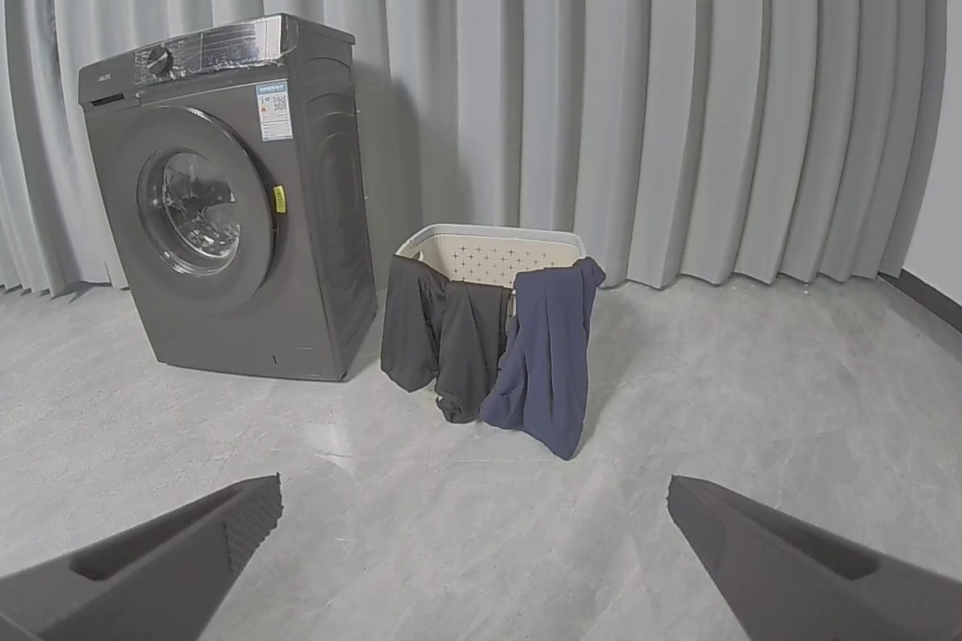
The physical width of the grey garment at column 472, row 338 comes out to 12.0cm.
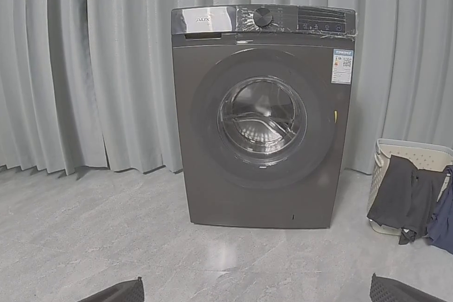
The physical width of the washing machine comes out to 58.1cm.
